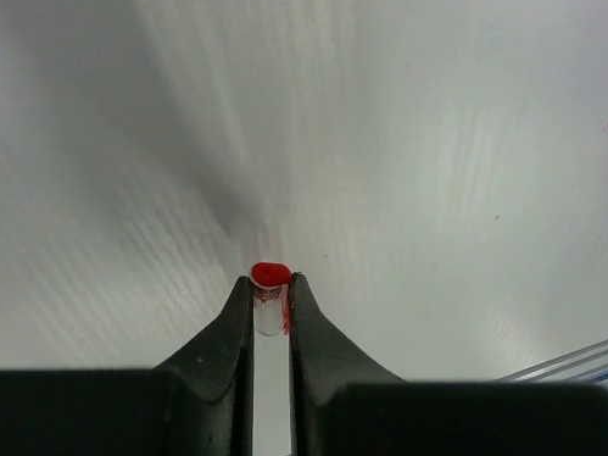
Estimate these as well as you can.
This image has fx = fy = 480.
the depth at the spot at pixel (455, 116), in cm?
Depth: 14.7 centimeters.

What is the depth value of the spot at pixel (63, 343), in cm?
The spot at pixel (63, 343) sits about 16.3 centimeters away.

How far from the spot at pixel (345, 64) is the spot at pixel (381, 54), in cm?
Approximately 1.0 centimeters.

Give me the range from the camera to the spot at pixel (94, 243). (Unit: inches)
Its depth is about 5.4 inches.

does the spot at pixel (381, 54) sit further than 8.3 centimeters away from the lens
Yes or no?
Yes.

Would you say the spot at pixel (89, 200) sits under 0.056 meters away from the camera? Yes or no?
No.

